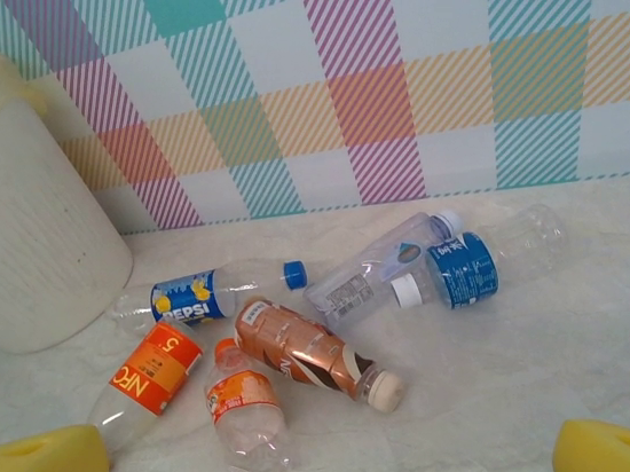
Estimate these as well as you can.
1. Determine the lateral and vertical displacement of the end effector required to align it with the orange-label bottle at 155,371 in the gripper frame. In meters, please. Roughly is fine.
left by 0.16 m / down by 0.20 m
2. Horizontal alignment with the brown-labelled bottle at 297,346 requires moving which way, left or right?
left
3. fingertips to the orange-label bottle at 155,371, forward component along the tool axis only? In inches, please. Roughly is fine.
11 in
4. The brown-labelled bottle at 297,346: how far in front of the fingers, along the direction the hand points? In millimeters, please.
259 mm
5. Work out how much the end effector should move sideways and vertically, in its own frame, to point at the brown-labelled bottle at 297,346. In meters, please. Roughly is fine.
left by 0.02 m / down by 0.16 m
